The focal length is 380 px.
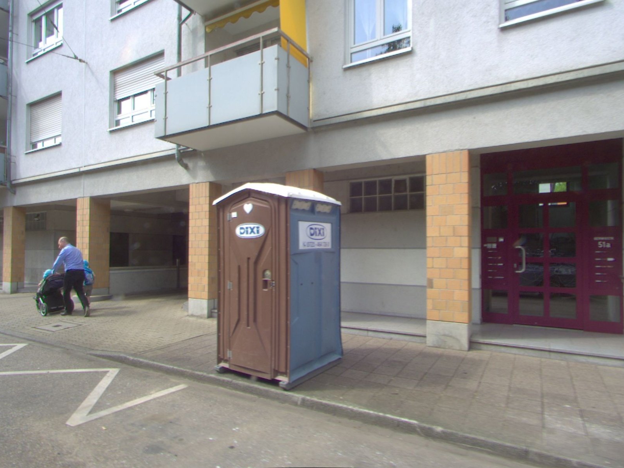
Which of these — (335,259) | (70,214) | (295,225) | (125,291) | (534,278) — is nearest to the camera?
(295,225)

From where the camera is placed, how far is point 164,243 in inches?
707

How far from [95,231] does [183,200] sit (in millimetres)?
3131

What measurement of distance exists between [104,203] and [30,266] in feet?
21.9

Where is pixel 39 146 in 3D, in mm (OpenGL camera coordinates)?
(-8977, 2753, -12622)

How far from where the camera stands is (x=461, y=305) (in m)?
5.52

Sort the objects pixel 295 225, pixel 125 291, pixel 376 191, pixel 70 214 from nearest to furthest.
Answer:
1. pixel 295 225
2. pixel 376 191
3. pixel 125 291
4. pixel 70 214

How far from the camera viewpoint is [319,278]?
455 cm

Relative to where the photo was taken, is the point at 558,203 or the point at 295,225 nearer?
the point at 295,225

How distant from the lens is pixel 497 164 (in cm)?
679

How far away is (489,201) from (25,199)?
1363 centimetres

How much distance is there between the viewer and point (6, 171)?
12782 mm

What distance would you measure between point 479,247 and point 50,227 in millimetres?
14554

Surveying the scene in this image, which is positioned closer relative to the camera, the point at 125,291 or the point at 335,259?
the point at 335,259

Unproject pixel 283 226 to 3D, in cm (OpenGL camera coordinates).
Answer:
(-31, 8, -415)

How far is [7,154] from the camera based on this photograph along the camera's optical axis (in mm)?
12806

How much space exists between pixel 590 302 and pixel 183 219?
15886 mm

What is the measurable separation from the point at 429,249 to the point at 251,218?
9.45 ft

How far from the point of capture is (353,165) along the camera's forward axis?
6.61 metres

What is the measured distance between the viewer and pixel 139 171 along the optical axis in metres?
9.44

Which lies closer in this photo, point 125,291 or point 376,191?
point 376,191

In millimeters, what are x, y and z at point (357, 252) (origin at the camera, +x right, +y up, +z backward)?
(926, -360, -7850)

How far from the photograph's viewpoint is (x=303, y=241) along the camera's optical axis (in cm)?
431
